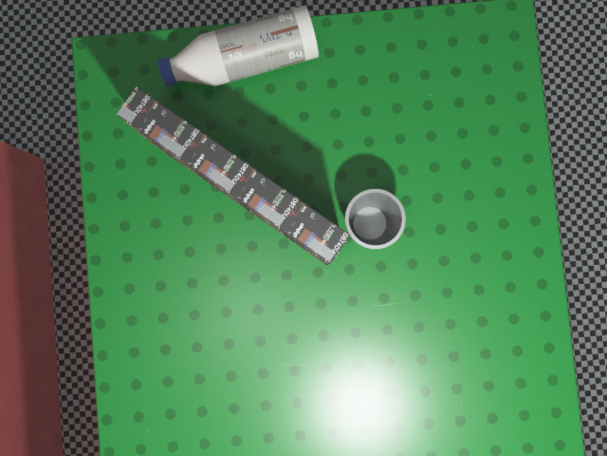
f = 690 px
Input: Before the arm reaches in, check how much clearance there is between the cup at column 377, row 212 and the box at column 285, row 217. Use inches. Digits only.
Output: 0.2
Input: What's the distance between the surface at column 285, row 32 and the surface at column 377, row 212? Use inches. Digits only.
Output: 8.7
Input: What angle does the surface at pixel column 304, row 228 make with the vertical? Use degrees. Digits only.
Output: 90
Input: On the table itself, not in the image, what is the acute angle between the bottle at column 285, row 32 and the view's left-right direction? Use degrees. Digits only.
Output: 16
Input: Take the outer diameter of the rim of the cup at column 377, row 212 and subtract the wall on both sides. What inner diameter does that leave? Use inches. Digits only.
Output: 2.2
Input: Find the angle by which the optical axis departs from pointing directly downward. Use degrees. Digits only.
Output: 4
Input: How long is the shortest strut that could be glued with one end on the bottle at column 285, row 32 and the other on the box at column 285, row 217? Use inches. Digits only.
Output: 1.3
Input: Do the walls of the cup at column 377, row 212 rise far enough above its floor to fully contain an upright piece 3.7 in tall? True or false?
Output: false
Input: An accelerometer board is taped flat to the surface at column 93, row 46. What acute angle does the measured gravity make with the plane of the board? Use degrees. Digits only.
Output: 90
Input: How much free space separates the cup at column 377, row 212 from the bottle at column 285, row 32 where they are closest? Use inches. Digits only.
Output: 6.5
